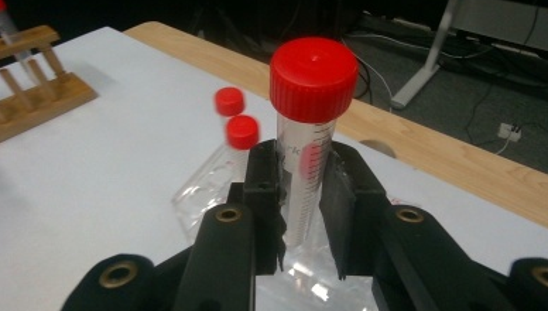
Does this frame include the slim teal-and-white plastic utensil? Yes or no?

no

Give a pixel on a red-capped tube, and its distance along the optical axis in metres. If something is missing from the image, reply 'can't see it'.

(310, 133), 0.075 m

